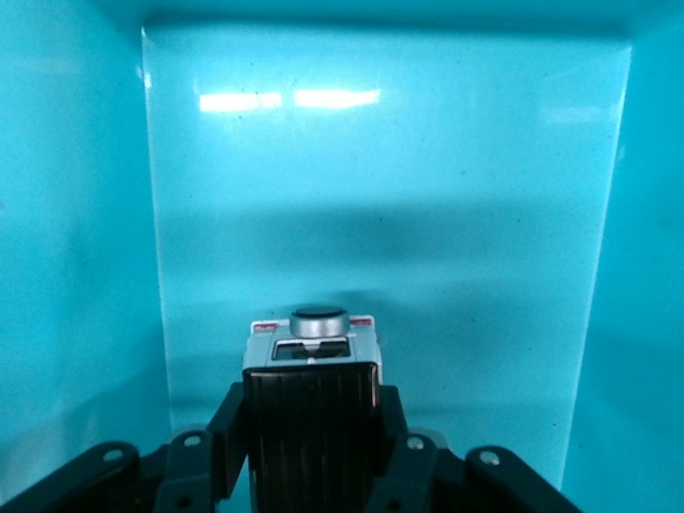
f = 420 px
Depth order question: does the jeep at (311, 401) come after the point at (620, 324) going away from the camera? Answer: nope
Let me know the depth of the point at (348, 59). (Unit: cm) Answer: 18.5 centimeters
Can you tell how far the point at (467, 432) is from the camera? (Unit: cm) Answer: 22.6 centimeters
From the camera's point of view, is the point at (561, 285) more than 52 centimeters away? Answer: nope
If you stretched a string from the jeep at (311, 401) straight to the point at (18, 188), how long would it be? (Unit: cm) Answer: 11.0 centimeters
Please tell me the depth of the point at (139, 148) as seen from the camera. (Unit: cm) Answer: 18.3 centimeters
